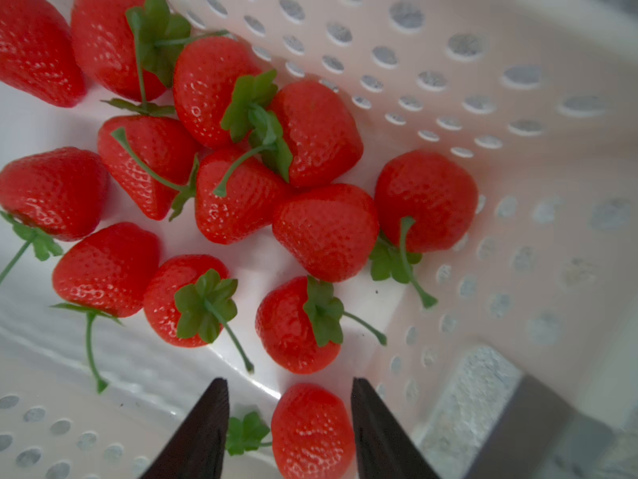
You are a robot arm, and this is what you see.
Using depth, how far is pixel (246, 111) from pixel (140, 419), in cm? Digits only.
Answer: 17.5
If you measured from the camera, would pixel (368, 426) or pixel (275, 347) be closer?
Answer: pixel (368, 426)
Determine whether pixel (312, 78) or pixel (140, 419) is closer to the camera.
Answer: pixel (312, 78)
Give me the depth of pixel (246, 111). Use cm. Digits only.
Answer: 10.5
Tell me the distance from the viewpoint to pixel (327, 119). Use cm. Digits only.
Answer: 10.8
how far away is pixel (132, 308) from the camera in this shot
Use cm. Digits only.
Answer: 11.6
